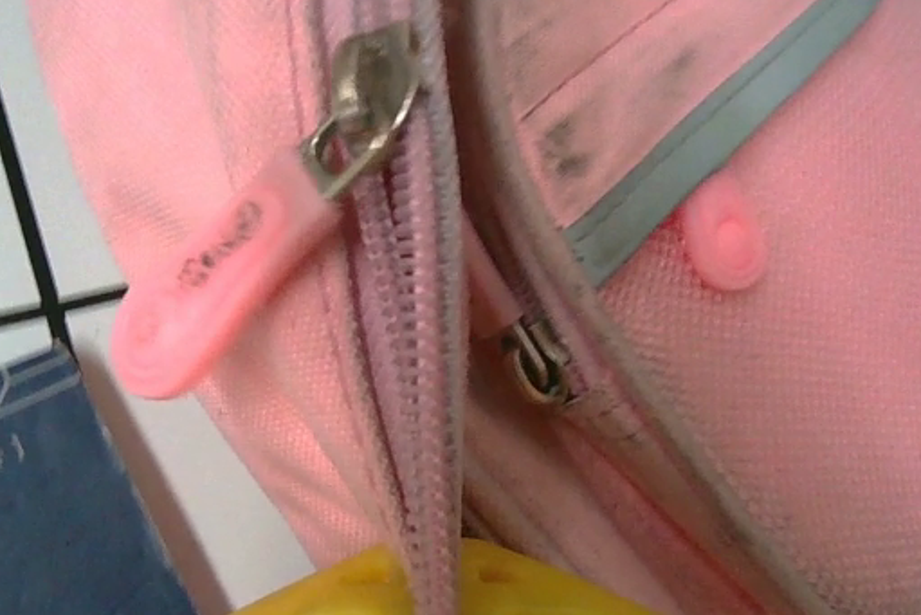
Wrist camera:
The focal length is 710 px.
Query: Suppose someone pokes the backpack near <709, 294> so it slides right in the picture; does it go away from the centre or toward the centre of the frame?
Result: Away from the centre
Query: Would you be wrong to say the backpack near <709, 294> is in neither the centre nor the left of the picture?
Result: No
